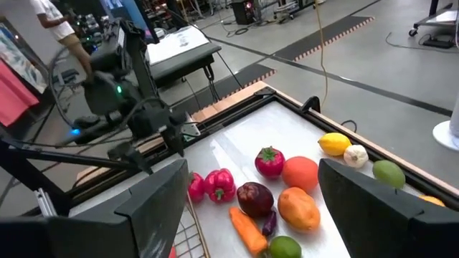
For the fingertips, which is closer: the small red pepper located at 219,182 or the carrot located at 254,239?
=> carrot
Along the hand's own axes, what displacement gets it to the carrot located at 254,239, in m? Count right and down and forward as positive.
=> [0.027, 0.275, 0.226]
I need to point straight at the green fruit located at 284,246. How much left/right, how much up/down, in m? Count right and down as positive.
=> [0.074, 0.262]
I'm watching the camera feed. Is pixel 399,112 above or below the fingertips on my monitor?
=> above
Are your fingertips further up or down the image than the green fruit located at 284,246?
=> up
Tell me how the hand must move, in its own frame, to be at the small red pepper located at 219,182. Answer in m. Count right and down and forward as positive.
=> [-0.043, 0.234, 0.350]
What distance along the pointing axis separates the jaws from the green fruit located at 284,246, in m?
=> 0.198
